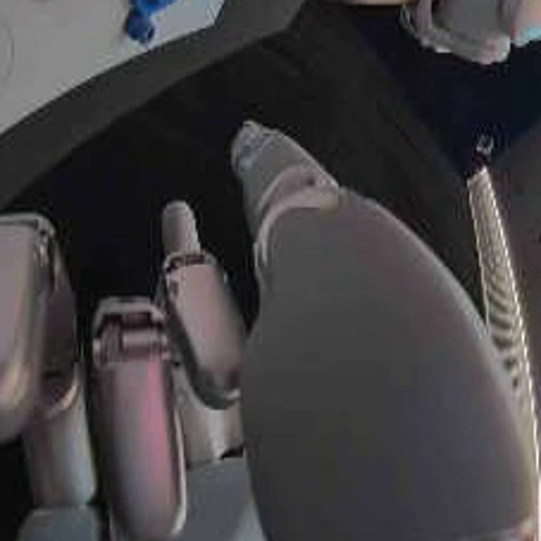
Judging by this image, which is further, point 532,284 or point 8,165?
point 532,284

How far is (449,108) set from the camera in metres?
2.26

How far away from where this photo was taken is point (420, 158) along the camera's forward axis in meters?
2.00

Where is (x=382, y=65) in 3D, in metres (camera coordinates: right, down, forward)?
(0.836, -1.227, 2.135)

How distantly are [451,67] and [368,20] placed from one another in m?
0.74

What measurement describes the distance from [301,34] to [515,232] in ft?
6.02

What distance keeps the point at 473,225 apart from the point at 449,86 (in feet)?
3.00

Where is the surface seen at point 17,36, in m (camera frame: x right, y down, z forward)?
(-0.147, -0.108, 0.133)

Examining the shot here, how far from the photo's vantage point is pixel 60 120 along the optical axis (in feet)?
0.80

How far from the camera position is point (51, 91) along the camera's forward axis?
0.19 meters

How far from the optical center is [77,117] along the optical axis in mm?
265

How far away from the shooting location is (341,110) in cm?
146.6

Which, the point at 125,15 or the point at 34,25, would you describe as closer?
the point at 34,25

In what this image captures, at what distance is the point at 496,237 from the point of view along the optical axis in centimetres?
201.3

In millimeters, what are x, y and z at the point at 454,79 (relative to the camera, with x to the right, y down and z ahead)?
(1477, -1231, 2173)

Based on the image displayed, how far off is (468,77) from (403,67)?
565 millimetres

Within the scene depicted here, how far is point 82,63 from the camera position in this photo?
20.5 centimetres

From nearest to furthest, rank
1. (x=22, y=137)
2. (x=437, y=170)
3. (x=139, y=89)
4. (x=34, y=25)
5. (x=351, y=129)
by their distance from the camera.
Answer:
(x=34, y=25)
(x=22, y=137)
(x=139, y=89)
(x=351, y=129)
(x=437, y=170)

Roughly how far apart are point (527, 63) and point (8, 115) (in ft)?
10.63

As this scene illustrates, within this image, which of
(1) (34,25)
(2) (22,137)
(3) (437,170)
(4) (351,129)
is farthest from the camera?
(3) (437,170)

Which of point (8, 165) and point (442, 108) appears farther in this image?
point (442, 108)

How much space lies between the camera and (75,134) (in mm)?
280

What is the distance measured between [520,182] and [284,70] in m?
2.12
